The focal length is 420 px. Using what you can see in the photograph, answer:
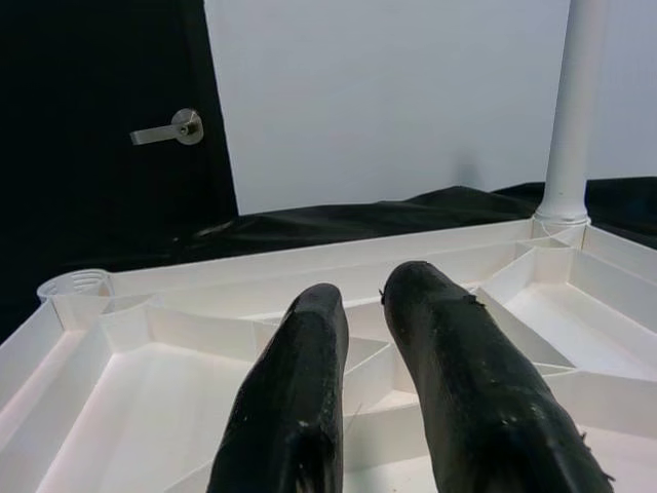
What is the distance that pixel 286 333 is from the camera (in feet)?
0.236

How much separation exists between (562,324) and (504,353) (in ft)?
0.923

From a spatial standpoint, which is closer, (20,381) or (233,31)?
(20,381)

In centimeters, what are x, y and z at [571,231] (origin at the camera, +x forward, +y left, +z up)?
(37.6, -21.8, 1.2)

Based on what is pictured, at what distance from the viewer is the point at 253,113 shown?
0.628 meters

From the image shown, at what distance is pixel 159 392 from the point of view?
24.7cm

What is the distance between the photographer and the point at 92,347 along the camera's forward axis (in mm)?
271

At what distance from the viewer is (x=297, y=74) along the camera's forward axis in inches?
23.98

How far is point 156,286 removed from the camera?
333 mm

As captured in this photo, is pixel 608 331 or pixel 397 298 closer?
pixel 397 298

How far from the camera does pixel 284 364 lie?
0.212ft

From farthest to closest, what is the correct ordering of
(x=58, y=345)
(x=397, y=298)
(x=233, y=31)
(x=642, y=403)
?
(x=233, y=31)
(x=58, y=345)
(x=642, y=403)
(x=397, y=298)

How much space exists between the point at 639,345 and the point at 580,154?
0.186 metres

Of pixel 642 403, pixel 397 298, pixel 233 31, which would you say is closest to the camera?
pixel 397 298

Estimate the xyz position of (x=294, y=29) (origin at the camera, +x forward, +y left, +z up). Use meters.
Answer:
(0.589, 0.058, 0.312)

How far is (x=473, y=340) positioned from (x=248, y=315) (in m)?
0.272

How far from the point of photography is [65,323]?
288mm

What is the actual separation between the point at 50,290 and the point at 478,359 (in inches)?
13.27

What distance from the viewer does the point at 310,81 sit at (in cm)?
61.3

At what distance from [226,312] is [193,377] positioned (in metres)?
0.068

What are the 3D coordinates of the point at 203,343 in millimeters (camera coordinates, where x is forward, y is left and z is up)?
(279, 89, -67)

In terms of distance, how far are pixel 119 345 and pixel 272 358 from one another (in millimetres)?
268

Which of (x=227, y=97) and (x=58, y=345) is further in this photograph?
(x=227, y=97)
